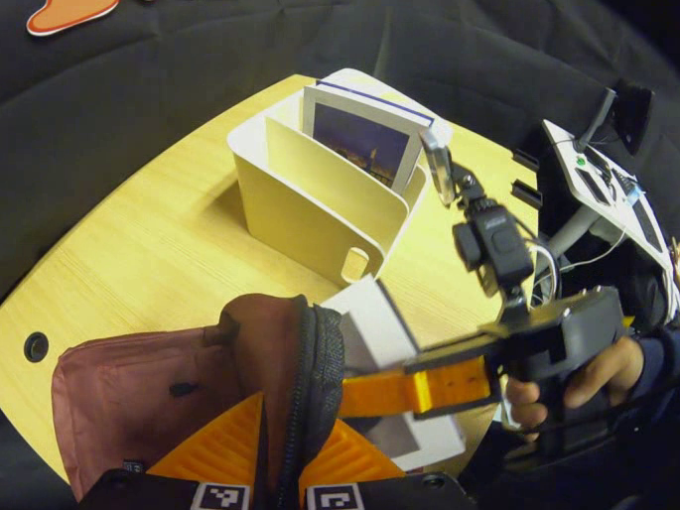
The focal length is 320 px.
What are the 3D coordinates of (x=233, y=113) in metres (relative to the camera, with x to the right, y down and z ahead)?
(-0.245, -0.411, 0.695)

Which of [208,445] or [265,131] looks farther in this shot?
[265,131]

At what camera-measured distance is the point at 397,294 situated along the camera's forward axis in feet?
1.628

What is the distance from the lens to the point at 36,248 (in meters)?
0.361

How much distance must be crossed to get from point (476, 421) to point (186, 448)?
474mm

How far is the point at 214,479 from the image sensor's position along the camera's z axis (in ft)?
0.212

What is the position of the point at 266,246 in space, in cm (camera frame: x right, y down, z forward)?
(-11.7, -1.6, 50.0)

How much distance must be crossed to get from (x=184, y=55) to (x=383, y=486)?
0.628 metres

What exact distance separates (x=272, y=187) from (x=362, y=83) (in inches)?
13.81

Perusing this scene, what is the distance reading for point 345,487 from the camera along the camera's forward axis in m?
0.064

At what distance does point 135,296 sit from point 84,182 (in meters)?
0.250

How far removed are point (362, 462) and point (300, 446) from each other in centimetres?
2.3

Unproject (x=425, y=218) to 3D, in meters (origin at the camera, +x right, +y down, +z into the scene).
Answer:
(0.168, -0.080, 0.602)

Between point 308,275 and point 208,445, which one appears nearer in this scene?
point 208,445

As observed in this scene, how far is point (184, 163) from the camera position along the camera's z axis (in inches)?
22.73

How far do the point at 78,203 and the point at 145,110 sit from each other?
0.225 m

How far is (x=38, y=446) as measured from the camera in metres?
0.218

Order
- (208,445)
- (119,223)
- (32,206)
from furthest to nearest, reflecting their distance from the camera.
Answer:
(119,223), (32,206), (208,445)

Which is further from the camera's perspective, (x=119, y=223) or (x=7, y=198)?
(x=119, y=223)

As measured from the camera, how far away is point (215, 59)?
474mm

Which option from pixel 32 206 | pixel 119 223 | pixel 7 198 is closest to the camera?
pixel 7 198

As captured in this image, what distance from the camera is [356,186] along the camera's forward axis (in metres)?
0.425

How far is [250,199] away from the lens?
421 mm
